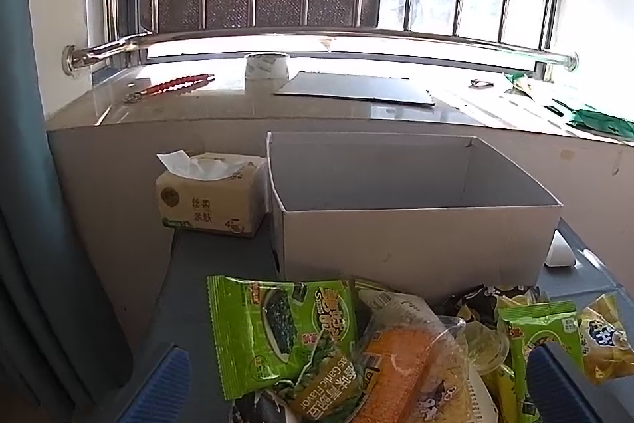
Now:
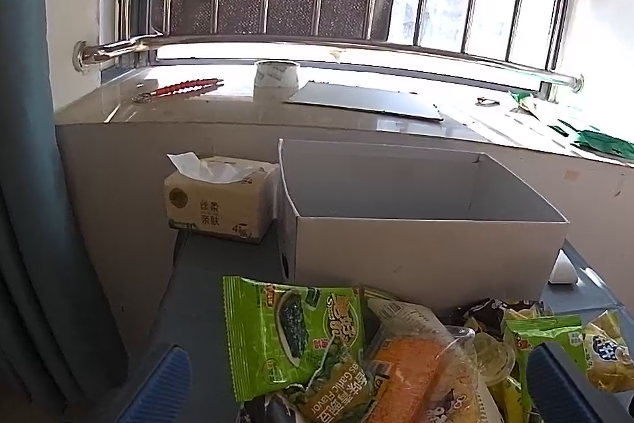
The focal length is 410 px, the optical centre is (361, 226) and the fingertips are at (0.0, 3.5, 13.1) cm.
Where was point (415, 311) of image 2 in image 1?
[406, 301]
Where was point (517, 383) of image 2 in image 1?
[511, 371]
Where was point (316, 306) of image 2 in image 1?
[303, 301]
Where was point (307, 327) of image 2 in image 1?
[295, 323]
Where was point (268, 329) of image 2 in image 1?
[255, 327]
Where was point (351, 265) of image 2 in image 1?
[342, 256]
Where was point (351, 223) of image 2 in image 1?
[339, 215]
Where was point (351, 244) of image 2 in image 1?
[339, 236]
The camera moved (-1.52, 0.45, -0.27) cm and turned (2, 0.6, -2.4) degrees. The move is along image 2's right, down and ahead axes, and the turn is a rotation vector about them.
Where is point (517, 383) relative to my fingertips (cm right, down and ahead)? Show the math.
Same point in image 1: (511, 371)
Lens distortion: too large to triangulate
Estimated depth ≈ 30.5 cm
Right of the camera ≈ 13.0 cm
Down from the camera ≈ 13.0 cm
From the fingertips = (right, down, depth) − fingertips = (13.0, 13.0, 30.5) − (0.0, 3.5, 13.1) = (13.0, 9.5, 17.4) cm
If I closed now, would that point be between the fingertips? no
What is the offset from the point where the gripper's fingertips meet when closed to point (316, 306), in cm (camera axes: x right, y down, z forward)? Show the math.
Same point in image 1: (303, 301)
Lens distortion: small
With the camera's turn undone = (303, 301) rotated by (-2, -0.6, 2.4) degrees = (295, 313)
Shift in x = 295 − 316 = -21 px
Pixels from centre = 295 − 361 = -66 px
Depth = (focal length × move right − pixels from centre × move ahead) ÷ shift = (410 × (-1.52) − (-66) × (-0.27)) ÷ (-21) = (-623.2 − 17.82) ÷ (-21) = -641.02 ÷ (-21) = 30.5 cm
Right of the camera = (x − centre x) × depth ÷ focal length = (316 − 361) × 30.5 ÷ 410 = -3.3 cm
Down from the camera = (y − centre y) × depth ÷ focal length = (306 − 226) × 30.5 ÷ 410 = 6.0 cm
From the fingertips = (right, down, depth) − fingertips = (-3.3, 6.0, 30.5) − (0.0, 3.5, 13.1) = (-3.3, 2.5, 17.4) cm
If I closed now, would that point be between the fingertips? no
